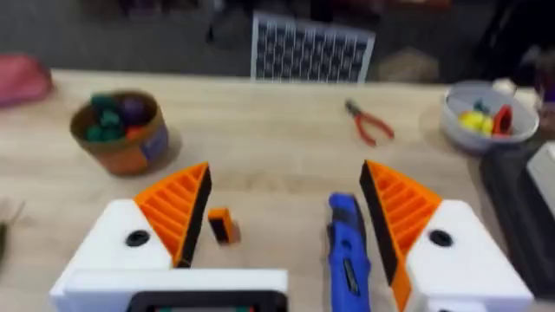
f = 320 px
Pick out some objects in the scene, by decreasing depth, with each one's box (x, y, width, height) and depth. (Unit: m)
1. red object: [0, 55, 53, 52]; 0.670 m
2. red-handled pliers: [345, 100, 50, 46]; 0.639 m
3. white bowl: [441, 81, 98, 72]; 0.608 m
4. green object: [473, 100, 17, 15]; 0.594 m
5. red object: [493, 105, 20, 31]; 0.555 m
6. yellow object: [459, 111, 34, 24]; 0.550 m
7. red object: [126, 127, 17, 13]; 0.540 m
8. purple ball: [121, 98, 27, 28]; 0.533 m
9. green object: [102, 127, 23, 14]; 0.526 m
10. green object: [86, 125, 17, 16]; 0.524 m
11. green object: [90, 94, 28, 19]; 0.519 m
12. green object: [100, 109, 21, 18]; 0.513 m
13. brown bowl: [70, 91, 98, 84]; 0.499 m
14. green object: [0, 222, 8, 42]; 0.488 m
15. orange and black block: [208, 207, 27, 37]; 0.408 m
16. blue tool: [327, 193, 44, 119]; 0.407 m

